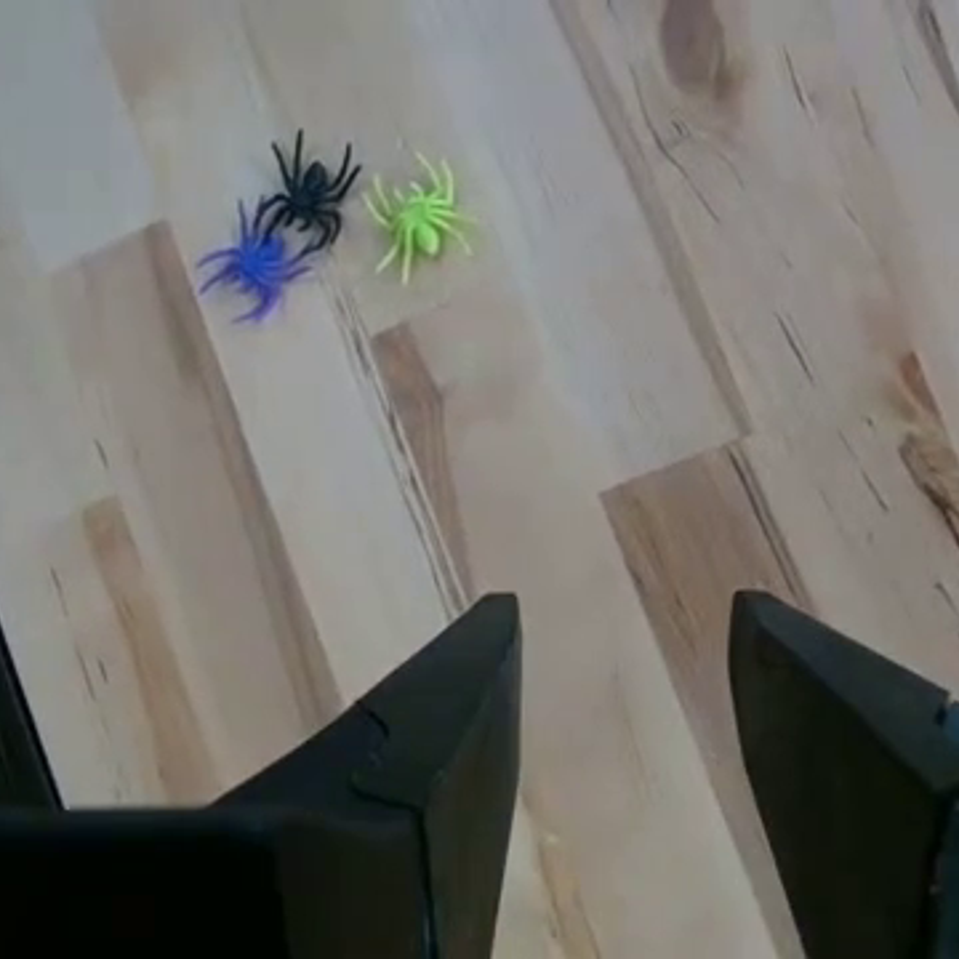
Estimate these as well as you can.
<question>What vertical correction in the tool frame aligns the tool tip with the purple spider seen at (249, 262)? Report lengths in cm.</question>
<answer>up: 2.7 cm</answer>
<question>Is the black spider seen at (313, 182) beyond where the jaws end up after a 30 cm advance along their pointing direction? (Y/N)</question>
<answer>N</answer>
<question>Tell me whether the yellow-green spider seen at (411, 217) is left or right of the end effector.</question>
<answer>left</answer>
<question>Is the arm lined up on the black spider seen at (313, 182), give or take 4.9 cm? (Y/N)</question>
<answer>N</answer>
<question>I'm aiming for the purple spider seen at (249, 262): left or right from here?</question>
<answer>left</answer>
<question>In the direction the fingers point, how far is the yellow-green spider seen at (411, 217) ahead of the jaws? Report lengths in cm.</question>
<answer>15.3 cm</answer>
